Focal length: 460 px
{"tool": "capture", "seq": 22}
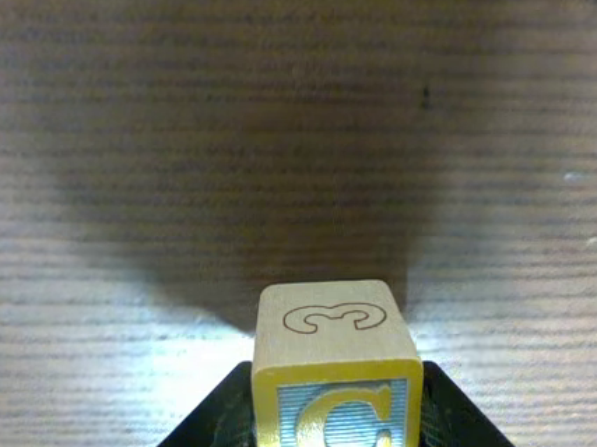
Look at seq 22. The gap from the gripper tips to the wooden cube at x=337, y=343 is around 2.1 cm.
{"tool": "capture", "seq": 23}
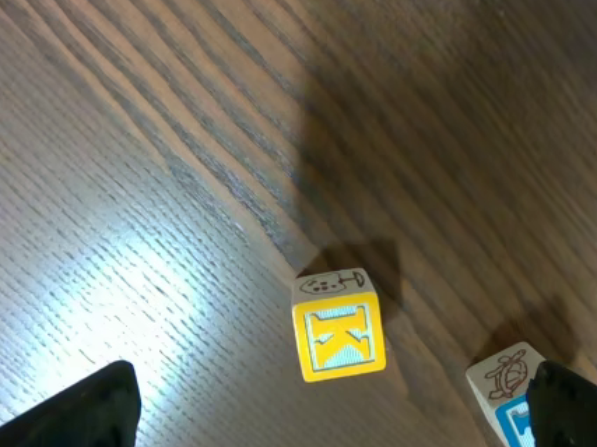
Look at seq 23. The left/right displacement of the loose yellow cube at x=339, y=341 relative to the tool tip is 0.4 cm right.
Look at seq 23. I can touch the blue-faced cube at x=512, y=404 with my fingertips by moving 6.9 cm right, 6.1 cm down and 5.2 cm forward.
